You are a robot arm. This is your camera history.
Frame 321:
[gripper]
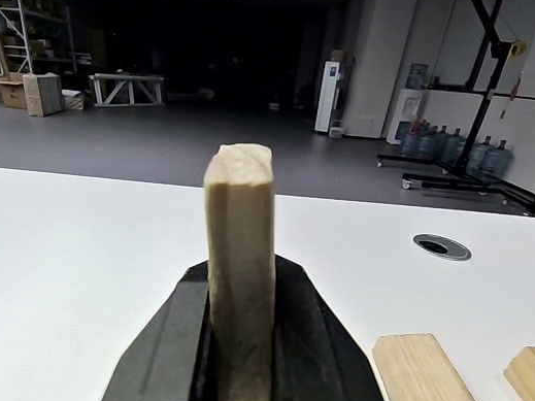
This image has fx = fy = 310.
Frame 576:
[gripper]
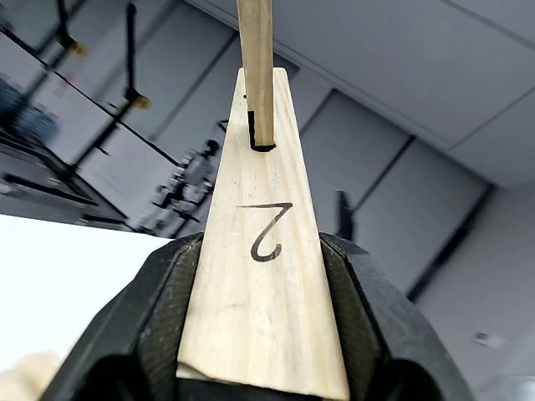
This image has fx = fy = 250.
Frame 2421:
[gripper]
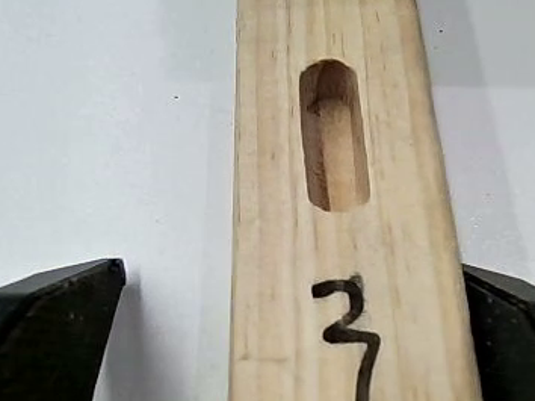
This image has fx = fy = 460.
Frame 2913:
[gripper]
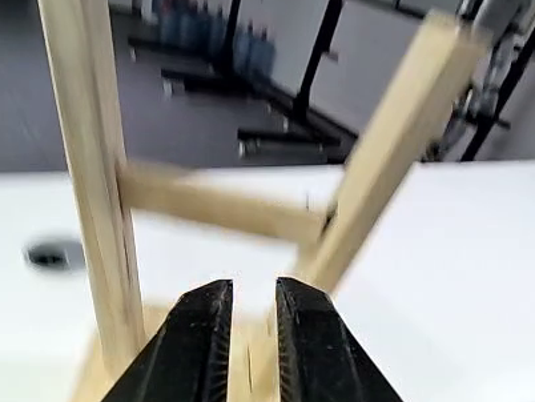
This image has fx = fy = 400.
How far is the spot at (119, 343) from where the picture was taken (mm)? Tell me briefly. About 191 millimeters from the camera.
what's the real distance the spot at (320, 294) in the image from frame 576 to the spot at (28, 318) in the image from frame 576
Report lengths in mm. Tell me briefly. They're about 401 millimeters apart.
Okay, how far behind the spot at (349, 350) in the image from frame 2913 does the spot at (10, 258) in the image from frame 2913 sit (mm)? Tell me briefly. Something like 259 millimeters.
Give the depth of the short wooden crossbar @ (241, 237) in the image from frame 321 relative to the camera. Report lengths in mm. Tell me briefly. 58 millimeters from the camera.
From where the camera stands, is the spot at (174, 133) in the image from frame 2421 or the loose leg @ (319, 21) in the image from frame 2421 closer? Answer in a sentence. The loose leg @ (319, 21) in the image from frame 2421 sits closer.
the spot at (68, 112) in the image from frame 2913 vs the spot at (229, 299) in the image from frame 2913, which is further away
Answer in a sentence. The spot at (68, 112) in the image from frame 2913 is farther.
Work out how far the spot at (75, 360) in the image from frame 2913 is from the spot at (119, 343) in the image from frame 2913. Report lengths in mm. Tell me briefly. Somewhere around 97 millimeters.
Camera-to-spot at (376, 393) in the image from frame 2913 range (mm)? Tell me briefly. Estimated at 59 millimeters.
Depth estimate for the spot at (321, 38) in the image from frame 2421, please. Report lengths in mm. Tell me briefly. Around 96 millimeters.
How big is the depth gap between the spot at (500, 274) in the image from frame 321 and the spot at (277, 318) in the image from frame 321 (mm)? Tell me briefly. Estimated 206 millimeters.
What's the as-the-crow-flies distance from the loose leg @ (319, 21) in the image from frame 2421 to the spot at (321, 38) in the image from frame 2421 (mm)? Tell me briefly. 4 millimeters
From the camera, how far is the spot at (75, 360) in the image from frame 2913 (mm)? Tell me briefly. Around 260 millimeters.
